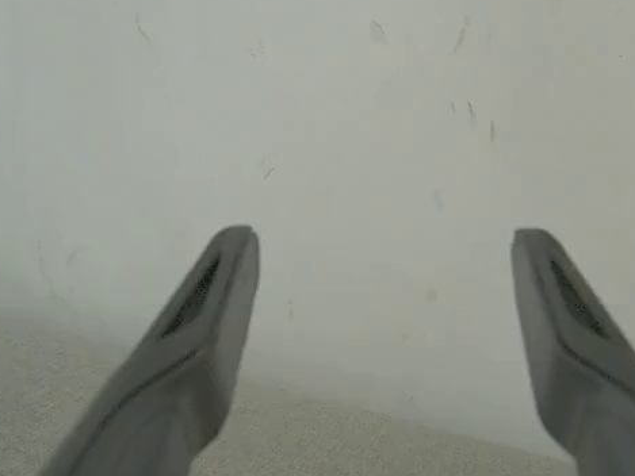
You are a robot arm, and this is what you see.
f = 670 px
How much distance separates the camera from the spot at (373,286)? (in centimetres) Roughly is fine.
It's 58 cm away.

Is the camera more than 72 cm away from the spot at (599,114)?
no

How far from the camera would you say the spot at (569,107) is? (in centimetres) Roughly is fine.
The spot at (569,107) sits about 46 cm away.

Please tell me the depth of the spot at (256,434) as seen from the camera. (in centimetres) Roughly is fine.
Its depth is about 46 cm.

Does the gap between the lens and the spot at (436,372) exceed 78 cm?
no

